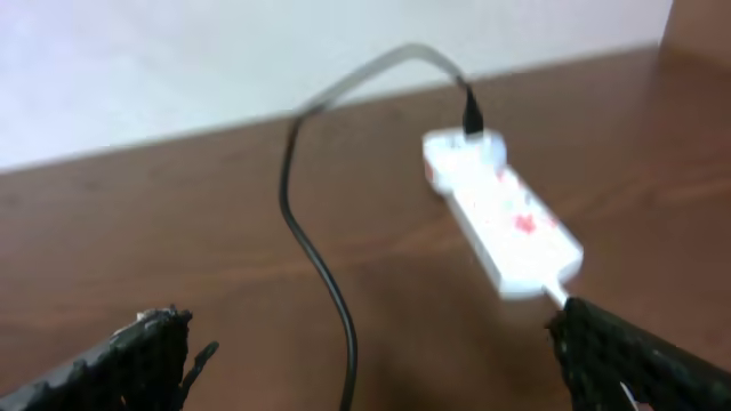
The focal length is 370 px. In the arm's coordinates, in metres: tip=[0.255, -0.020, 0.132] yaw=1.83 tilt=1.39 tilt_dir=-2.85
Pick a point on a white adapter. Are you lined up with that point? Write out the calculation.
White adapter: pixel (529, 251)
Where the gripper would land if lowered straight down: below the image
Gap right in the image ≈ 0.101 m
Gap up in the image ≈ 0.137 m
Image right, in the arm's axes = (cos(yaw), sin(yaw)) = (cos(1.83), sin(1.83)) = (-0.256, 0.967)
Image up, in the arm's axes = (-sin(yaw), cos(yaw)) = (-0.967, -0.256)
Move = gap right · image right + gap up · image up = 0.101 · (-0.256, 0.967) + 0.137 · (-0.967, -0.256) = (-0.158, 0.063) m
Target = tip + move = (0.255, -0.020) + (-0.158, 0.063) = (0.097, 0.043) m
Distance to move = √((-0.158)² + 0.063²) = 0.170 m
Lined up (within 0.02 m)? 0.170 ≥ 0.02, so no
